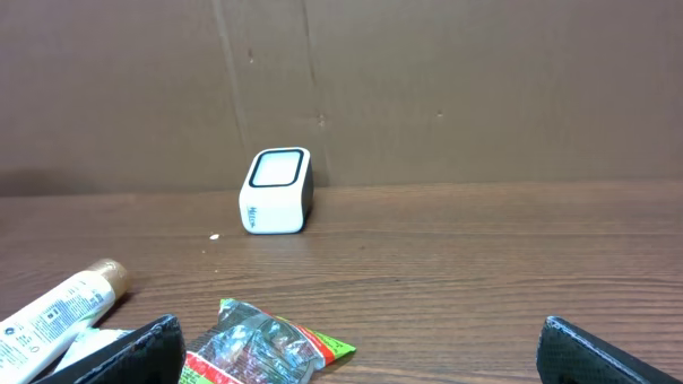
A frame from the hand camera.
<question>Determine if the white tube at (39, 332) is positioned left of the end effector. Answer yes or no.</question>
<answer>Yes</answer>
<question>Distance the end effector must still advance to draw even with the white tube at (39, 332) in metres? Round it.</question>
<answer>0.17</answer>
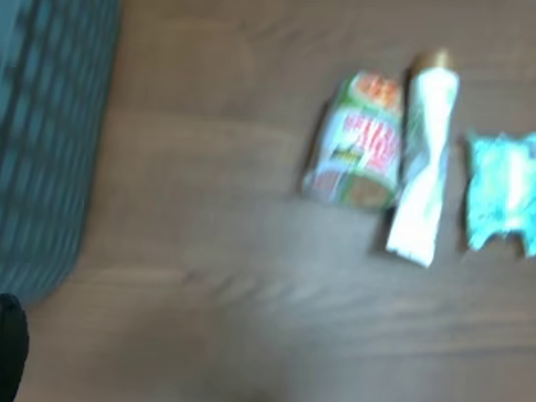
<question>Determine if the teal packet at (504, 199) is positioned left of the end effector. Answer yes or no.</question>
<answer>No</answer>
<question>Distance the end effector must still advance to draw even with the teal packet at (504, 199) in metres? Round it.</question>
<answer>0.34</answer>
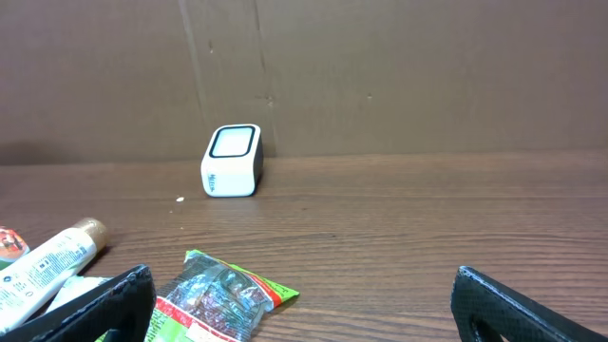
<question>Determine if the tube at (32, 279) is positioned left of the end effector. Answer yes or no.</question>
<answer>Yes</answer>
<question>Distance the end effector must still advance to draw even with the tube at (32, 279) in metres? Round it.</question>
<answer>0.17</answer>
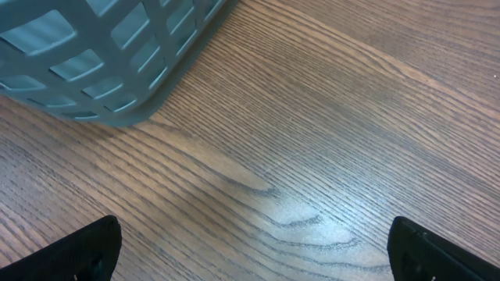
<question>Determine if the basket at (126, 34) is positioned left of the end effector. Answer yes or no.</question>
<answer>Yes</answer>
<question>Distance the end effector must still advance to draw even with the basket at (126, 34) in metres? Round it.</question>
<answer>0.06</answer>
